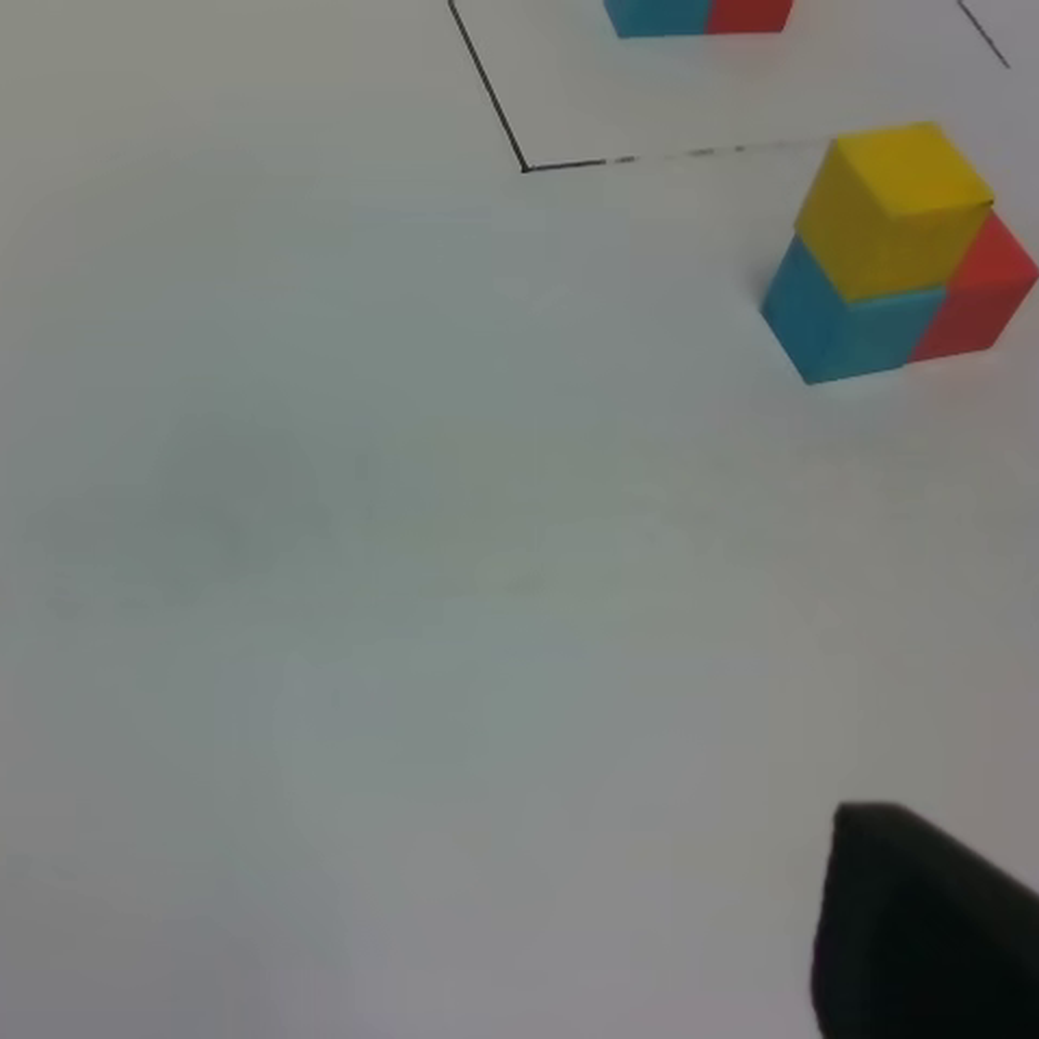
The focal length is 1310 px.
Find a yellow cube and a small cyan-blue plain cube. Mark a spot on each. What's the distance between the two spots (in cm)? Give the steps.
Yellow cube: at (899, 204), depth ≈ 41.0 cm
Small cyan-blue plain cube: at (832, 336), depth ≈ 45.2 cm
Difference across the image ≈ 3.5 cm
Depth difference = 45.2 - 41.0 = 4.2 cm
Total distance = sqrt(difference across the image^2 + depth difference^2) = sqrt(3.5^2 + 4.2^2) = 5.5 cm
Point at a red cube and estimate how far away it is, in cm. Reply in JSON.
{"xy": [994, 275], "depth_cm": 45.1}
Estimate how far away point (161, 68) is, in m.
0.523
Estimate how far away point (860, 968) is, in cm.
9.1
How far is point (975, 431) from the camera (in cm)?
46.0
